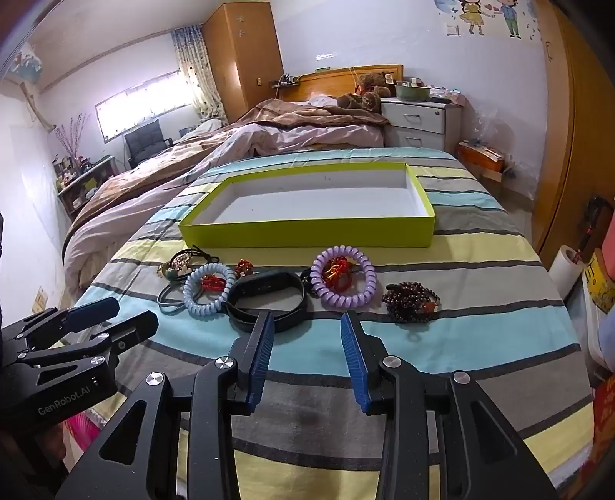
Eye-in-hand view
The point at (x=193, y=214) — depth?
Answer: It's roughly 281 mm from the lens.
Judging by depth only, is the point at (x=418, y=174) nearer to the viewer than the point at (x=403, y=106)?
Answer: Yep
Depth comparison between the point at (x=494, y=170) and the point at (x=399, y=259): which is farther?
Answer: The point at (x=494, y=170), I'd say.
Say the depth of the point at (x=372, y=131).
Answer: The point at (x=372, y=131) sits about 1145 mm away.
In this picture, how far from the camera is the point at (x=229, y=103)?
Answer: Roughly 2266 mm from the viewpoint.
